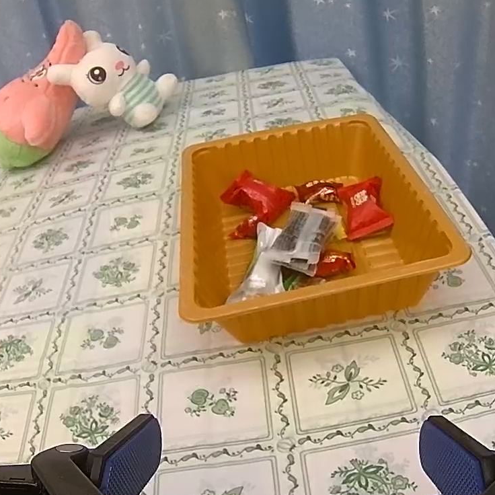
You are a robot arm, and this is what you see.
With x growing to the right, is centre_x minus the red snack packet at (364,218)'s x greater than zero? no
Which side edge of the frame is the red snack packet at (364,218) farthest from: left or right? left
